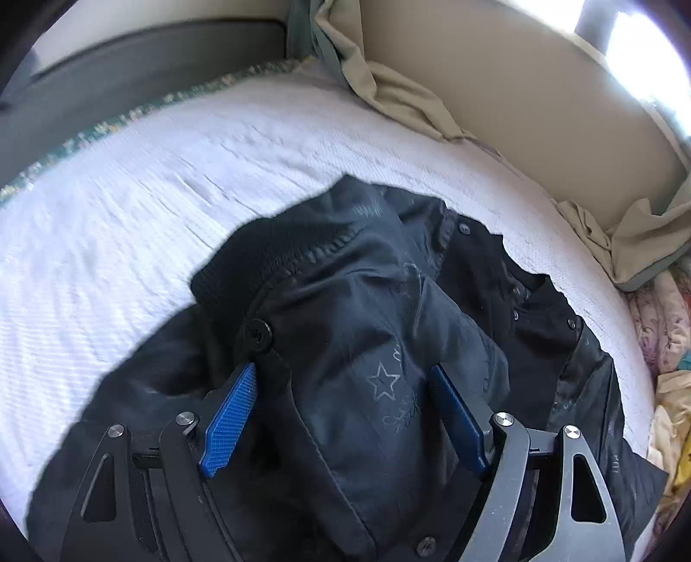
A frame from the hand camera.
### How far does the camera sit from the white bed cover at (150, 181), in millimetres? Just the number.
256

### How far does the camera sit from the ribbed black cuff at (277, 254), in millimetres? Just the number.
110

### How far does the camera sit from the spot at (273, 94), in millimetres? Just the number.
500

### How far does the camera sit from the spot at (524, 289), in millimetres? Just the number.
279

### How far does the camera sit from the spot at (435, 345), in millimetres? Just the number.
106

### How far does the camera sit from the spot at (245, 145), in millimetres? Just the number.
345

